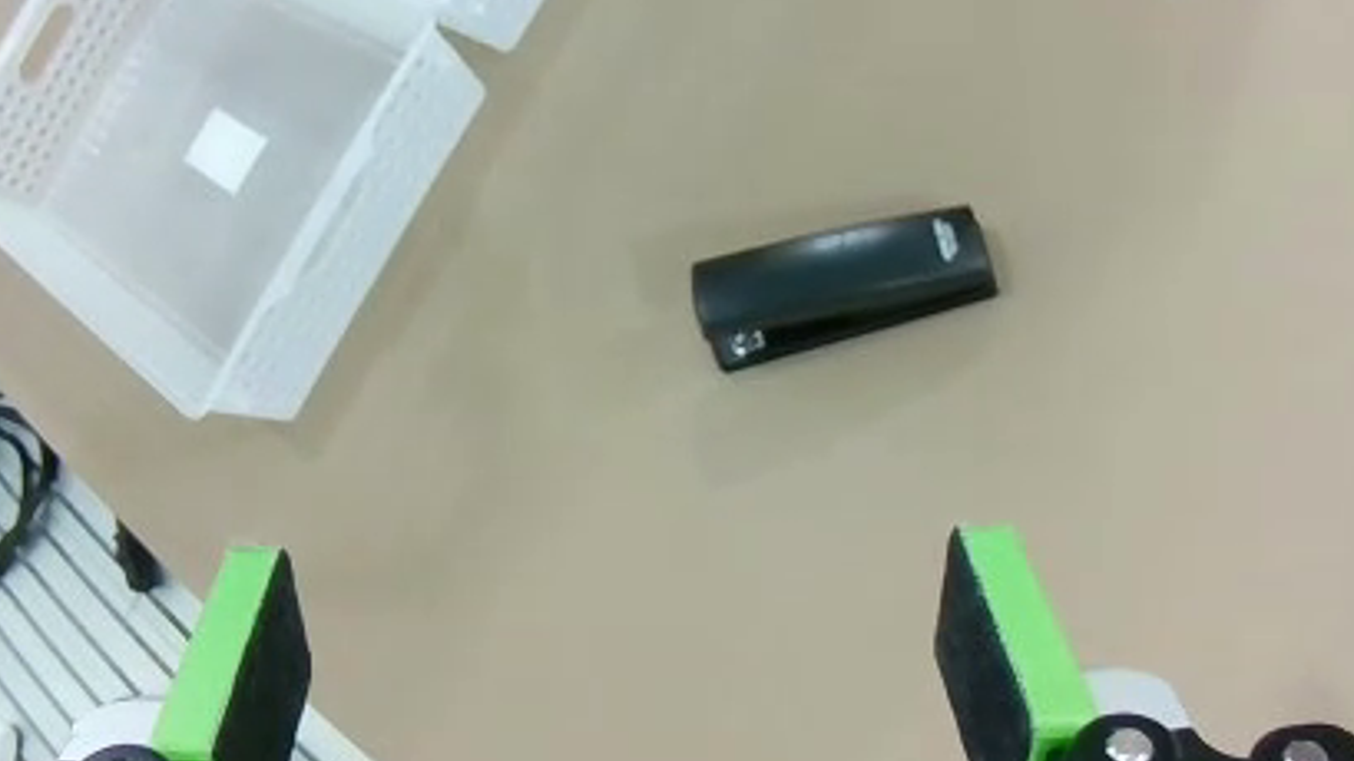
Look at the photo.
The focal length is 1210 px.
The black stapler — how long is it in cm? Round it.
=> About 11 cm
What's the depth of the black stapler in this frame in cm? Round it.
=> About 46 cm
